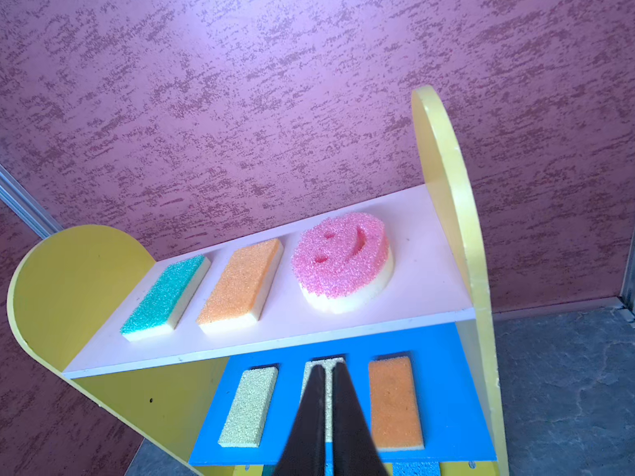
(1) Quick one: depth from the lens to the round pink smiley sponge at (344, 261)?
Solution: 0.259 metres
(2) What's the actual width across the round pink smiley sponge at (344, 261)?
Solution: 0.094 metres
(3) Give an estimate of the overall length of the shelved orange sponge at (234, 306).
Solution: 0.123 metres
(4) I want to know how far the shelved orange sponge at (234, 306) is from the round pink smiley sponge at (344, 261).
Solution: 0.129 metres
